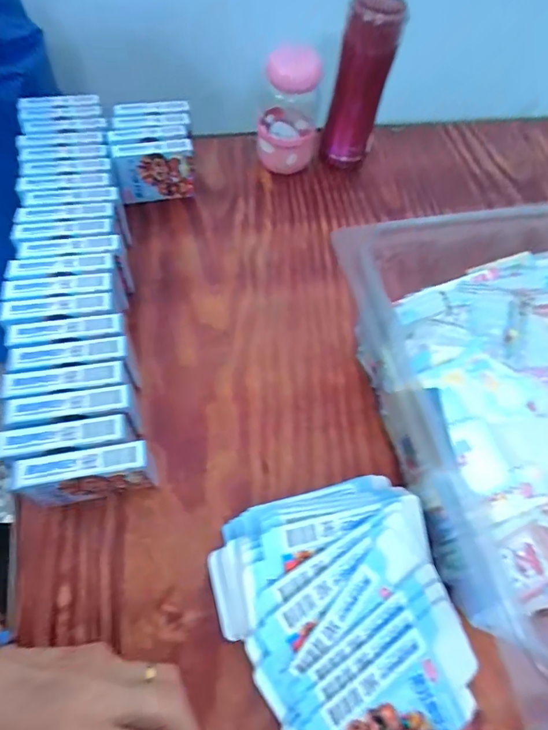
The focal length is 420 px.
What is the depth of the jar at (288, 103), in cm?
52.4
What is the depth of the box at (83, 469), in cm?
33.9
